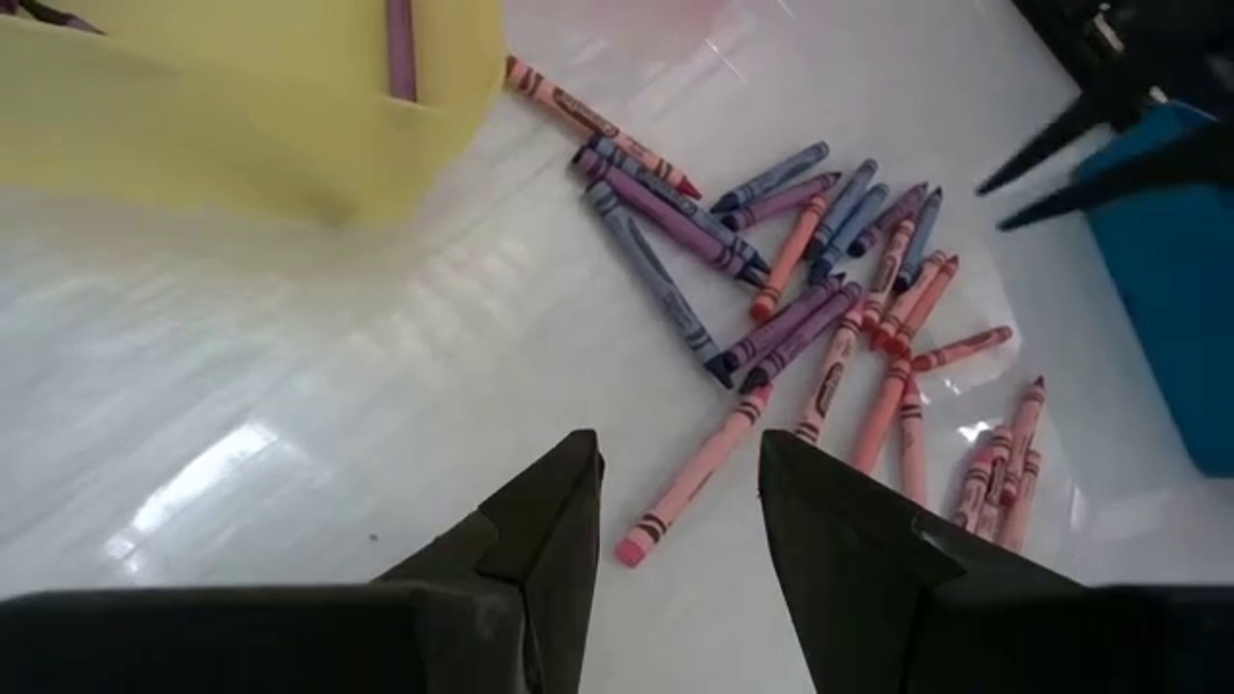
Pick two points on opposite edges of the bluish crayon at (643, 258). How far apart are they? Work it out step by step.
Physical size ≈ 9.2 cm
Opposite edges: (593, 183), (729, 386)
Size in pixels = √((729 - 593)² + (386 - 183)²) = 244 px
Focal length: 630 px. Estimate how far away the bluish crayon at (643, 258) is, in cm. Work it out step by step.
Distance = focal length · physical size / size in pixels = 630 · 9.2 / 244 = 23.8 cm
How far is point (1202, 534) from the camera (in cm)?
39.2
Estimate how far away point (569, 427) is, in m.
0.202
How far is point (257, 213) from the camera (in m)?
0.176
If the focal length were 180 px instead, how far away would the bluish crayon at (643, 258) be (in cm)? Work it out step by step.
Distance = focal length · physical size / size in pixels = 180 · 9.2 / 244 = 6.8 cm
